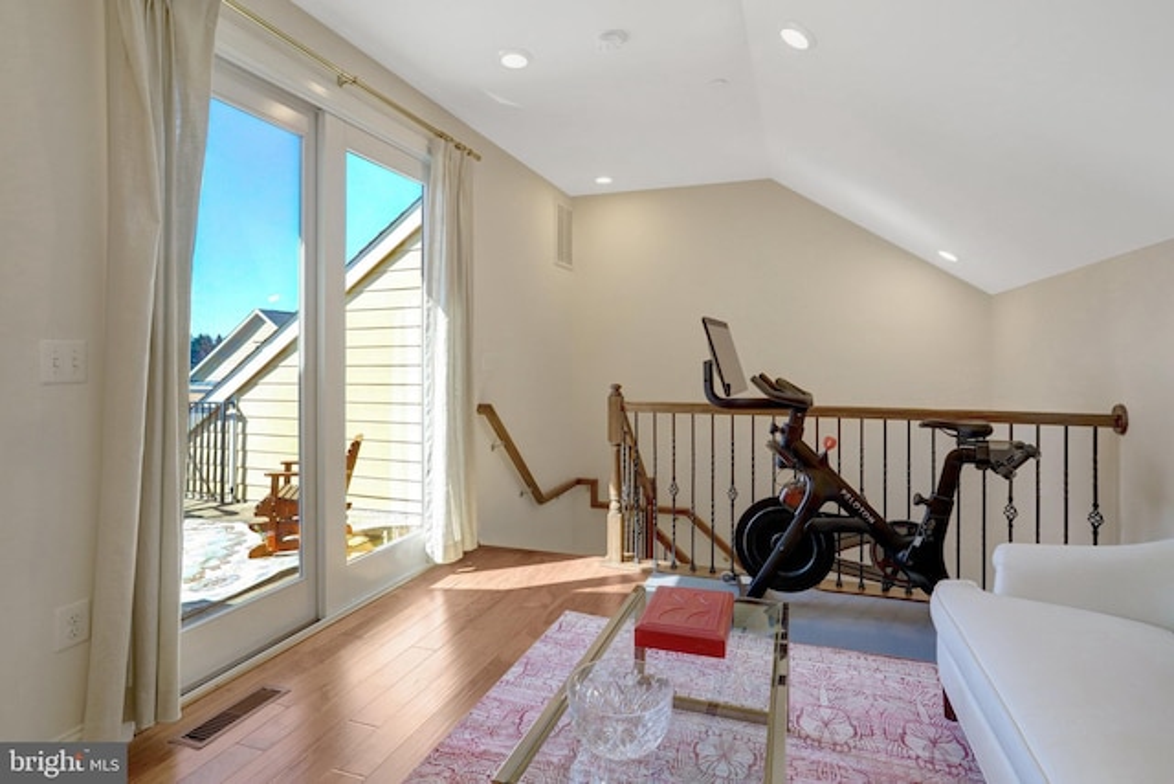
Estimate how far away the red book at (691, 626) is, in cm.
163.3
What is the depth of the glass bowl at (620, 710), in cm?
139.7
